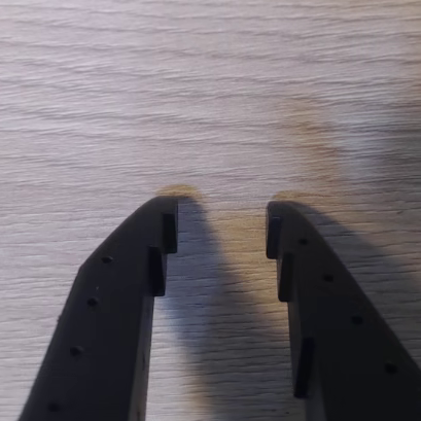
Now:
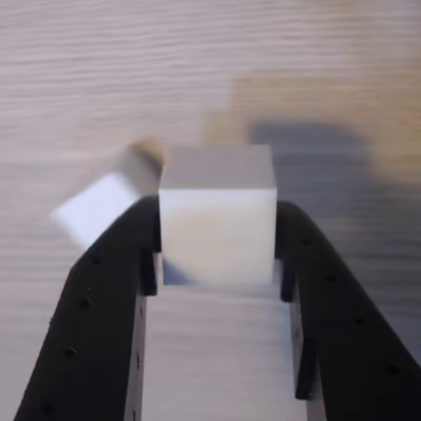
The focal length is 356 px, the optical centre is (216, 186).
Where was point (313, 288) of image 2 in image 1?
on the gripper
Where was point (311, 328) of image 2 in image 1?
on the gripper
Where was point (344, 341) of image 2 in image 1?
on the gripper
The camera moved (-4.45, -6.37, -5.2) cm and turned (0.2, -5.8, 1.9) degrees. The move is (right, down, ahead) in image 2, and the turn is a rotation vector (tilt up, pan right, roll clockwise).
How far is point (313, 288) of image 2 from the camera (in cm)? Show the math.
Same point in image 1: it moves with the camera, so can't triangulate
Depth ≈ 8.4 cm
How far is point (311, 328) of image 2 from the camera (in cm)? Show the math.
Same point in image 1: it moves with the camera, so can't triangulate
Depth ≈ 7.5 cm
